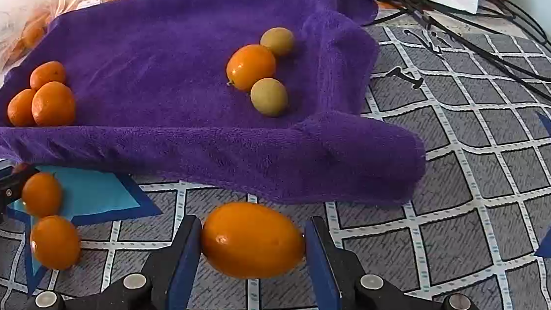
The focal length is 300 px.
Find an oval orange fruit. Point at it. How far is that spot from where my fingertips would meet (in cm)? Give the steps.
Where the fingertips would meet: pixel (255, 230), depth ~ 12.9 cm
Oval orange fruit: pixel (253, 240), depth ~ 10.7 cm
Ahead = object depth - fingertip depth = 10.7 - 12.9 = -2.2 cm
Right of the fingertips ~ -0.1 cm
Down from the fingertips ~ -0.2 cm
Distance = sqrt(ahead**2 + right**2 + down**2) = sqrt((-2.2)**2 + (-0.1)**2 + (-0.2)**2) = 2.2 cm
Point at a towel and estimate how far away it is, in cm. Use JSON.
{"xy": [198, 137], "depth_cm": 15.6}
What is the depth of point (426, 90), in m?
0.19
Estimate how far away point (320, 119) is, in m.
0.14
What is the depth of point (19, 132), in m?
0.19
